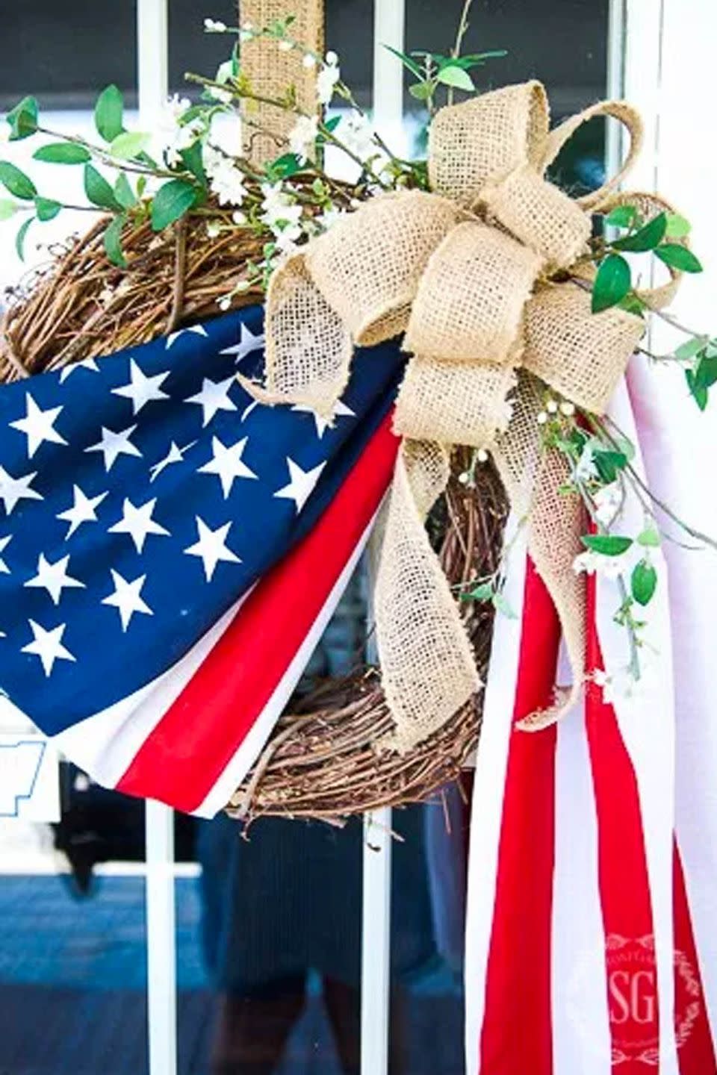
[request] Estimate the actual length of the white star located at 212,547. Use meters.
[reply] I'd guess 0.04 metres.
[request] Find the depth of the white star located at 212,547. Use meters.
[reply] Maybe 1.19 metres.
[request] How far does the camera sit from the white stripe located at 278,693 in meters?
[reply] Somewhere near 1.23 metres.
